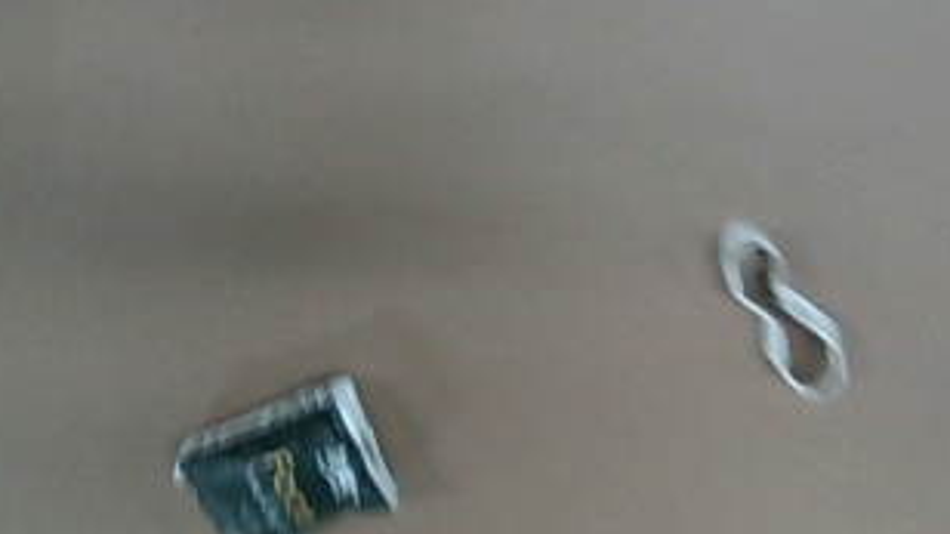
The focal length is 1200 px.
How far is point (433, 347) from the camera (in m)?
0.468
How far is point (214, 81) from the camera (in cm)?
44.4
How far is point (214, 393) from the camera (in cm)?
47.7
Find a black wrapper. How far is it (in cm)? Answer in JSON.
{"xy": [288, 473], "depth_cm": 45.9}
